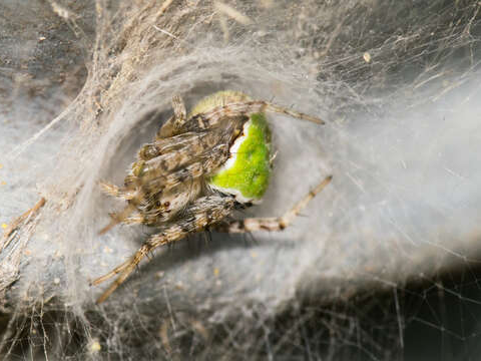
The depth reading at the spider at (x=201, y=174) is 27 millimeters.
